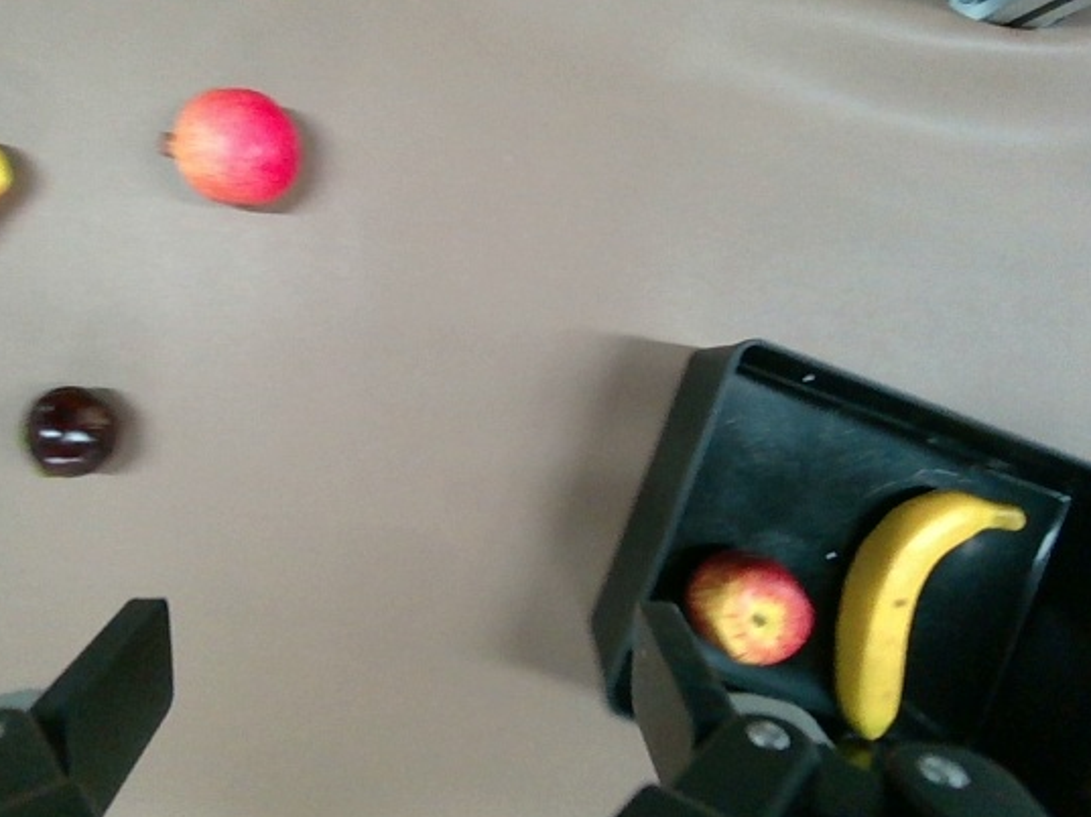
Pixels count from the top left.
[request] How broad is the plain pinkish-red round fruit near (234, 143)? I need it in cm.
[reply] 7.9 cm
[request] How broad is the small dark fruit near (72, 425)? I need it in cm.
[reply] 5.7 cm
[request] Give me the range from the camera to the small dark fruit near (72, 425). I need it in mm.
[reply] 510 mm
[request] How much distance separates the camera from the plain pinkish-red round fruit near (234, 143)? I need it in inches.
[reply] 18.9 in
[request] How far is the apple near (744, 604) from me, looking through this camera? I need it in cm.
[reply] 50.6 cm
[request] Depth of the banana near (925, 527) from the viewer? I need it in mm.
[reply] 530 mm
